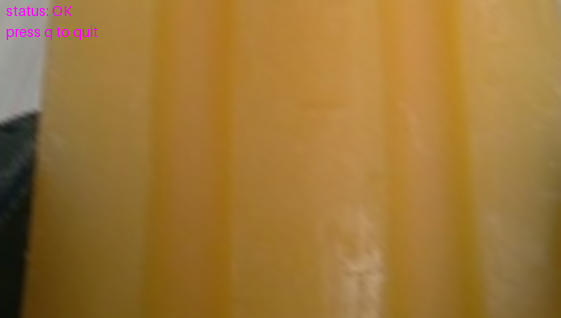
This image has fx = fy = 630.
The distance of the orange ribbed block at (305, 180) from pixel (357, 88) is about 0.013 m.
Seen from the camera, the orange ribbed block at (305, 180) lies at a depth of 0.075 m.
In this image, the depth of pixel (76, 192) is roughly 0.075 m.
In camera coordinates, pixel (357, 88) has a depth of 0.077 m.
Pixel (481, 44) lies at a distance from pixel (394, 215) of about 0.024 m.
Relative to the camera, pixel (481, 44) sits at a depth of 0.080 m.
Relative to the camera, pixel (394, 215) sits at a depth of 0.076 m.
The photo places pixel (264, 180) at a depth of 0.075 m.
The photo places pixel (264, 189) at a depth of 0.075 m.
